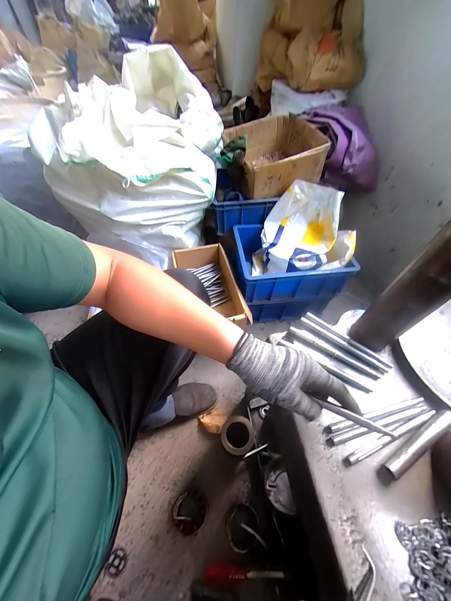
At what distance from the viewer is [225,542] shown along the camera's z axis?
0.562 m

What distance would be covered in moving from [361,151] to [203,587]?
52.97 inches

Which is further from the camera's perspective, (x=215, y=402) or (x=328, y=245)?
(x=328, y=245)

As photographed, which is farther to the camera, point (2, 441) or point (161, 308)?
point (161, 308)

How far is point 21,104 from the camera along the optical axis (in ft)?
3.902

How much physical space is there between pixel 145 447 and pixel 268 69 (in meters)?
1.644

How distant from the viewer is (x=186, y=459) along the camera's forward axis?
669 millimetres

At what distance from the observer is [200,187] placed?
759 mm

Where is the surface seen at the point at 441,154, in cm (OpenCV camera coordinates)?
(72.0, -48.7, 75.8)

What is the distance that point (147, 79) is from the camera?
0.816 meters

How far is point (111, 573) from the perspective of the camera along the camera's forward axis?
1.745 feet

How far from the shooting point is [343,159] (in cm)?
85.3

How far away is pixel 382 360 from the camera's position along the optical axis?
1.285 ft

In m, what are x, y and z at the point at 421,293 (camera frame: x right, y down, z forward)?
(0.262, -0.009, 0.303)

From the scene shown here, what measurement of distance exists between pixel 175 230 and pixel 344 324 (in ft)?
2.159

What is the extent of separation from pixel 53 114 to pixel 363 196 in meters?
1.200

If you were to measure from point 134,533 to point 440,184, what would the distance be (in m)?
1.425

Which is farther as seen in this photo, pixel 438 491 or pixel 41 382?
pixel 438 491

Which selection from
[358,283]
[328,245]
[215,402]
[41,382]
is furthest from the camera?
[358,283]

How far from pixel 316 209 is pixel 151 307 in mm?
756

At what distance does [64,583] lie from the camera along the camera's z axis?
22.6 centimetres

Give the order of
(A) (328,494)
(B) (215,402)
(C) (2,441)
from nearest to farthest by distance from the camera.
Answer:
1. (C) (2,441)
2. (A) (328,494)
3. (B) (215,402)

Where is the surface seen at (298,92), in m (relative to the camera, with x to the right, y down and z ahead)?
(0.331, -0.946, 1.032)
